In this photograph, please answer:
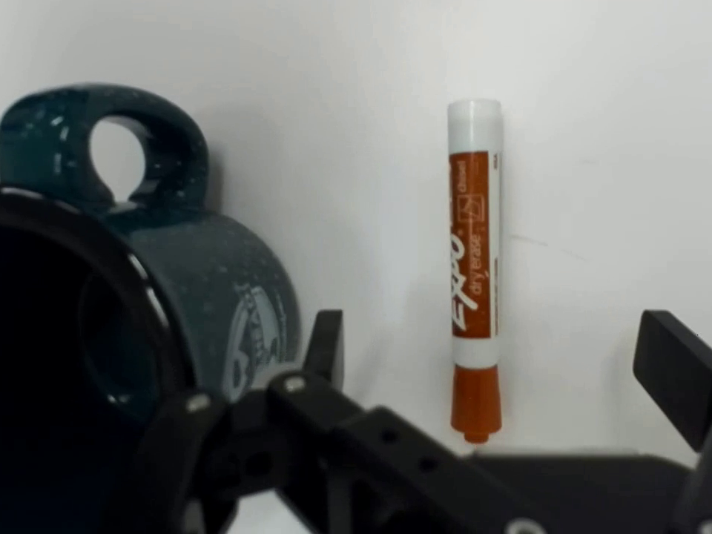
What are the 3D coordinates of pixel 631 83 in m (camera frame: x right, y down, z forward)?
(0.094, -0.063, 0.181)

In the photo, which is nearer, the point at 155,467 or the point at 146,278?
the point at 155,467

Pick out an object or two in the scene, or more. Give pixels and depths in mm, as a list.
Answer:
- dark teal cup (211, 275): 140 mm
- orange-and-white marker (476, 259): 178 mm

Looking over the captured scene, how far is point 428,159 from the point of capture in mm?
198

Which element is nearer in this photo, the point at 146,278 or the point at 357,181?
the point at 146,278

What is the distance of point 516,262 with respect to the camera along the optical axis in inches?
7.69

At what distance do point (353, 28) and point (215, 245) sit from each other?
0.330 ft

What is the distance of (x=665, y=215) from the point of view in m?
0.183

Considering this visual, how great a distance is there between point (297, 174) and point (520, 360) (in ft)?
0.358

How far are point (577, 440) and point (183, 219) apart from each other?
0.516 feet

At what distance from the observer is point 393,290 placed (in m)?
0.206

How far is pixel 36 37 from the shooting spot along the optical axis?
0.227m

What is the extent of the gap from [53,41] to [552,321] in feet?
0.733

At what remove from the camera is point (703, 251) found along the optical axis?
0.595 feet

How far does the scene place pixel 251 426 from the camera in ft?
0.366

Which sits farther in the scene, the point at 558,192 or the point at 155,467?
the point at 558,192

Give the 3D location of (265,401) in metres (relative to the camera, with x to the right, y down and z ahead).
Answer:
(-0.019, 0.028, 0.114)

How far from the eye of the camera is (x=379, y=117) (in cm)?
20.0
